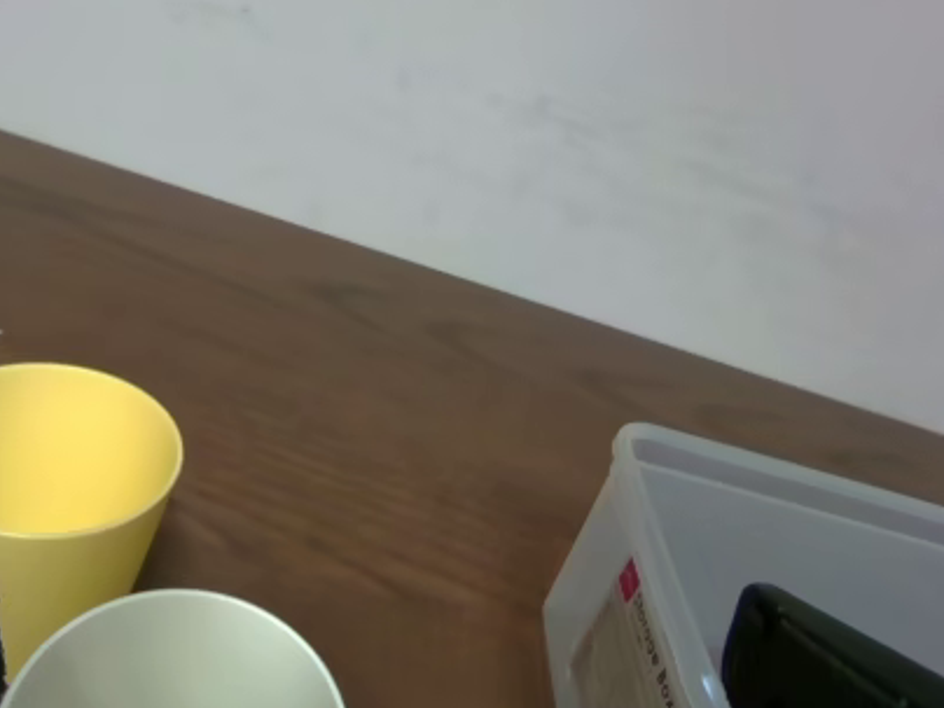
With the container near (713, 519) as the reference, the white cup near (174, 685) lies to the left in the picture.
The yellow cup near (38, 445) is placed, relative to the container near (713, 519), to the left in this shot.
Pushing the container near (713, 519) to the white cup near (174, 685) moves it, in depth from the camera, closer
Toward the white cup near (174, 685), the container near (713, 519) must move in the image in this vertical direction: down.
